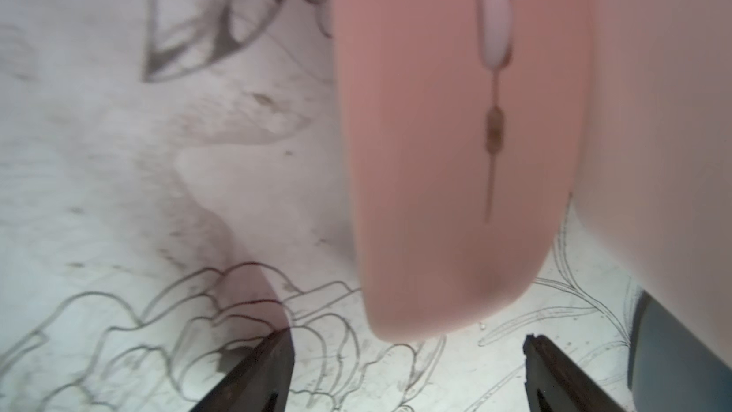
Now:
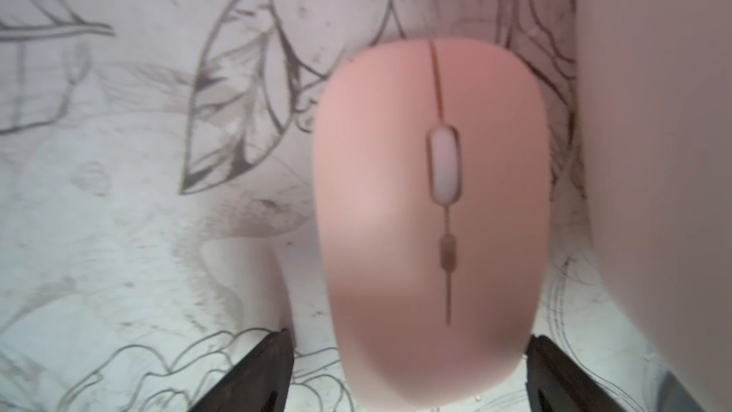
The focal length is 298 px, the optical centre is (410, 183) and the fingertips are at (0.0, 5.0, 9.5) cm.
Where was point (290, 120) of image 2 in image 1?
out of view
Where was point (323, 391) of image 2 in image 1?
[326, 333]
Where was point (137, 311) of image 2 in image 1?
[91, 247]
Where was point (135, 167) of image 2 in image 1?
[75, 38]
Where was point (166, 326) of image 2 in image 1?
[132, 265]
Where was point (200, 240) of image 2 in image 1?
[173, 148]
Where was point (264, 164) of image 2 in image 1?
[257, 44]
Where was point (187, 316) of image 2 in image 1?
[160, 251]
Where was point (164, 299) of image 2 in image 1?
[127, 229]
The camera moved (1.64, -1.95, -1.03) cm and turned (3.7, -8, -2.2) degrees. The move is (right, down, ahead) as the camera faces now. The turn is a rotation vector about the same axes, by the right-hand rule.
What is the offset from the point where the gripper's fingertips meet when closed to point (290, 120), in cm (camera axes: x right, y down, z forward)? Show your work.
In image 1: out of view, so can't triangulate
Estimated depth: about 7.6 cm
Right of the camera = (x - centre x) * depth / focal length = (290 - 410) * 7.6 / 298 = -3.1 cm
Down from the camera = (y - centre y) * depth / focal length = (120 - 183) * 7.6 / 298 = -1.6 cm
Offset = (right, down, depth) - fingertips = (-3.1, -1.6, 7.6) - (0.0, 5.0, 9.5) = (-3.1, -6.6, -1.9) cm
Between the fingers? no
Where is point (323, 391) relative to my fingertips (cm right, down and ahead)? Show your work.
In image 1: (326, 333)
Lens distortion: small, but non-square pixels can throw off triangulation
Estimated depth: about 11.1 cm
Right of the camera: about -3.3 cm
Down from the camera: about 7.3 cm
Offset = (right, down, depth) - fingertips = (-3.3, 7.3, 11.1) - (0.0, 5.0, 9.5) = (-3.3, 2.3, 1.6) cm
Between the fingers? no
